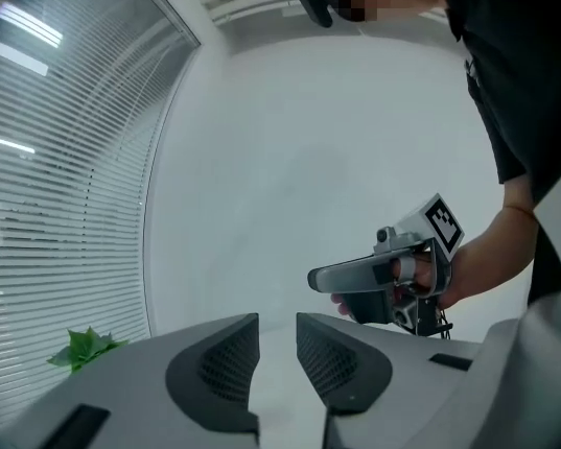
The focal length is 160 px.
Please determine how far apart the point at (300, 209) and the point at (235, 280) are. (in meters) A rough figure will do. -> They're about 0.38 meters apart.
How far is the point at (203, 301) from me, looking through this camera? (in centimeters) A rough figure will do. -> 60 centimeters.
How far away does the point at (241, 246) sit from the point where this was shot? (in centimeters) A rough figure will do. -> 61 centimeters from the camera.
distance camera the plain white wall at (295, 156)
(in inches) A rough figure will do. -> The depth is 24 inches.
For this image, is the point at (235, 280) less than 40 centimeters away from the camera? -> Nope.
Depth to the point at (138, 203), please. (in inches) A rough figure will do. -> It's 20 inches away.
